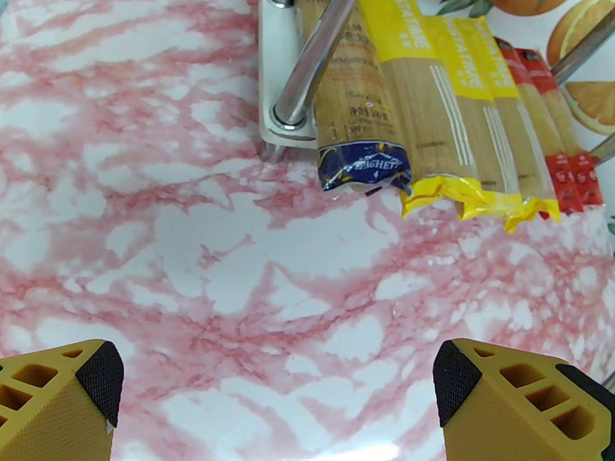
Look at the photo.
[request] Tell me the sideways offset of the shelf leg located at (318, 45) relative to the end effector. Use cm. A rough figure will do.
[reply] Estimate: 4 cm to the right.
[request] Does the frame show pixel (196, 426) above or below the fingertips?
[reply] Pixel (196, 426) appears below the fingertips in the frame.
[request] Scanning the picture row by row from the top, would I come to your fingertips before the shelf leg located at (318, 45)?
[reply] No.
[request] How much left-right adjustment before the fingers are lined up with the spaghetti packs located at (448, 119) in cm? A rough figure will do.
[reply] Just about 16 cm to the right.
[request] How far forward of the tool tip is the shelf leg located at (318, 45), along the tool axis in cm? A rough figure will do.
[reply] 16 cm more.
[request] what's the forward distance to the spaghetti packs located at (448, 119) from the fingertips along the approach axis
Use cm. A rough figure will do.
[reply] I'd say 21 cm.
